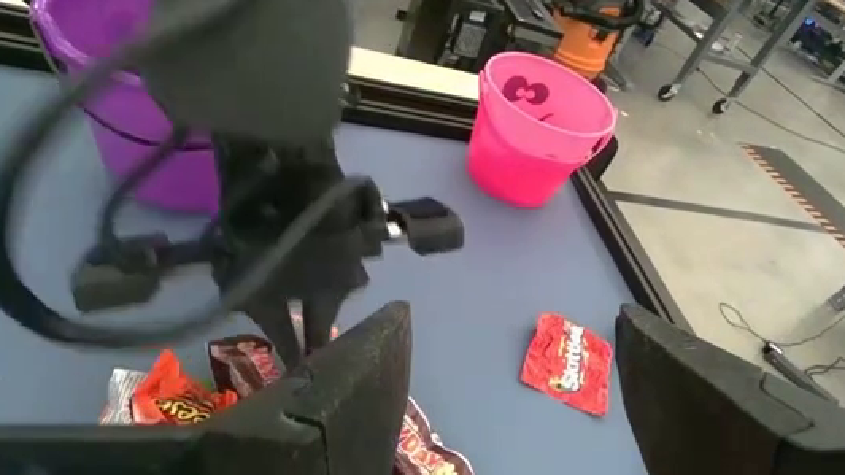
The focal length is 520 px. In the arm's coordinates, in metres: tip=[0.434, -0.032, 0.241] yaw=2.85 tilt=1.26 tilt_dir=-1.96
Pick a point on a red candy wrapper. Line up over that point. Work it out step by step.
Red candy wrapper: at (566, 369)
Spot straight below the gripper: below the picture
Offset right in the picture ≈ 0.144 m
Offset up in the picture ≈ 0.182 m
Picture right, in the arm's axes = (cos(yaw), sin(yaw)) = (cos(2.85), sin(2.85)) = (-0.958, 0.287)
Picture up, in the arm's axes = (-sin(yaw), cos(yaw)) = (-0.287, -0.958)
Move = offset right × picture right + offset up × picture up = 0.144 × (-0.958, 0.287) + 0.182 × (-0.287, -0.958) = (-0.190, -0.133) m
Target = tip + move = (0.434, -0.032) + (-0.190, -0.133) = (0.244, -0.165) m
Length of the move = √((-0.190)² + (-0.133)²) = 0.232 m
Already lined up (within 0.02 m)? 0.232 ≥ 0.02, so no
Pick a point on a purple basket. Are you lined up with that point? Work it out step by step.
Purple basket: at (89, 7)
Spot straight below the gripper: below the picture
Offset right in the picture ≈ -0.252 m
Offset up in the picture ≈ 0.290 m
Picture right, in the arm's axes = (cos(yaw), sin(yaw)) = (cos(2.85), sin(2.85)) = (-0.958, 0.287)
Picture up, in the arm's axes = (-sin(yaw), cos(yaw)) = (-0.287, -0.958)
Move = offset right × picture right + offset up × picture up = -0.252 × (-0.958, 0.287) + 0.290 × (-0.287, -0.958) = (0.158, -0.350) m
Target = tip + move = (0.434, -0.032) + (0.158, -0.350) = (0.592, -0.382) m
Length of the move = √(0.158² + (-0.350)²) = 0.384 m
Lined up (within 0.02 m)? 0.384 ≥ 0.02, so no
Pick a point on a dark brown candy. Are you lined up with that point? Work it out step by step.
Dark brown candy: at (436, 474)
Spot straight below the gripper: below the picture
Offset right in the picture ≈ 0.035 m
Offset up in the picture ≈ 0.073 m
Picture right, in the arm's axes = (cos(yaw), sin(yaw)) = (cos(2.85), sin(2.85)) = (-0.958, 0.287)
Picture up, in the arm's axes = (-sin(yaw), cos(yaw)) = (-0.287, -0.958)
Move = offset right × picture right + offset up × picture up = 0.035 × (-0.958, 0.287) + 0.073 × (-0.287, -0.958) = (-0.054, -0.060) m
Target = tip + move = (0.434, -0.032) + (-0.054, -0.060) = (0.380, -0.092) m
Length of the move = √((-0.054)² + (-0.060)²) = 0.081 m
Lined up (within 0.02 m)? 0.081 ≥ 0.02, so no
